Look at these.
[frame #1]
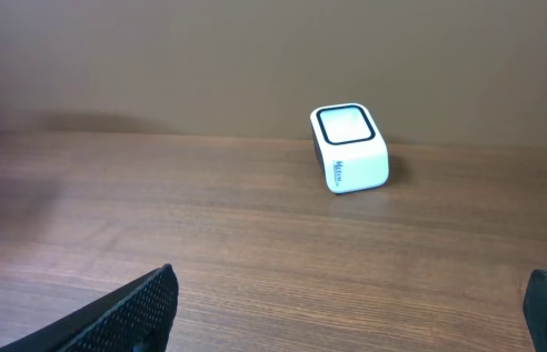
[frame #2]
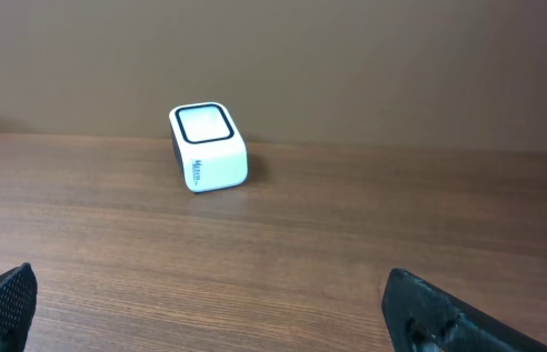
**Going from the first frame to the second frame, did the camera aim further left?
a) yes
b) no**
b

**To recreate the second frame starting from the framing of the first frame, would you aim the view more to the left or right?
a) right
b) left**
a

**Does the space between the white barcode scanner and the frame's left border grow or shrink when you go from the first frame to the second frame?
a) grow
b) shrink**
b

